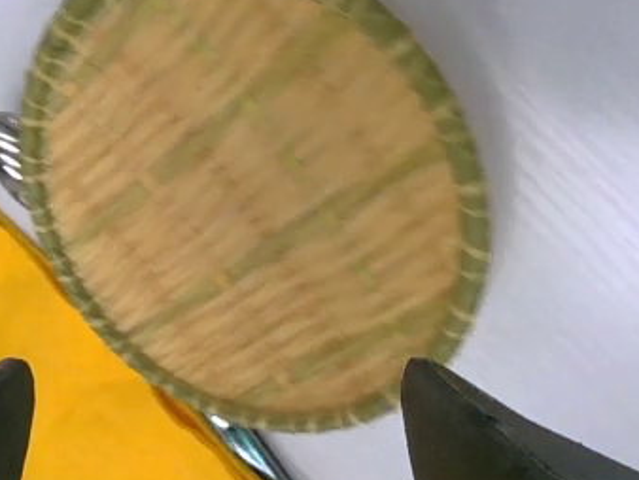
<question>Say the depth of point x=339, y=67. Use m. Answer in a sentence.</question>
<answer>Looking through the camera, point x=339, y=67 is about 0.222 m away.</answer>
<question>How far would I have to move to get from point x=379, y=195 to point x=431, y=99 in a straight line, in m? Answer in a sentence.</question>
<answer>Measured point to point, point x=379, y=195 and point x=431, y=99 are 0.038 m apart.</answer>
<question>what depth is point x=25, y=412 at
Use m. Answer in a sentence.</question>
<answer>Point x=25, y=412 is at a depth of 0.137 m.</answer>
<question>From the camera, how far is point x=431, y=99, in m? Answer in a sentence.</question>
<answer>Seen from the camera, point x=431, y=99 lies at a depth of 0.211 m.</answer>
